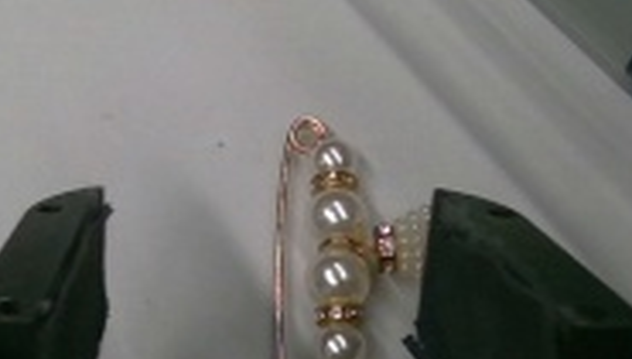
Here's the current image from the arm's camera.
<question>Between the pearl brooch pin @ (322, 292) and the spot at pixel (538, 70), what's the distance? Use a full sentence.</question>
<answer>A string stretched from the pearl brooch pin @ (322, 292) to the spot at pixel (538, 70) would measure 2.1 in.</answer>
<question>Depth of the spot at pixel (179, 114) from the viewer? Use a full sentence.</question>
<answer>The photo places the spot at pixel (179, 114) at a depth of 5.3 in.</answer>
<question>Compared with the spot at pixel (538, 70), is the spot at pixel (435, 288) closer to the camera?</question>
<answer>yes</answer>
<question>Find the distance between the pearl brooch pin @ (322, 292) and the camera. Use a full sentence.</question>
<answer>The pearl brooch pin @ (322, 292) appears at a camera distance of 4.6 in.</answer>
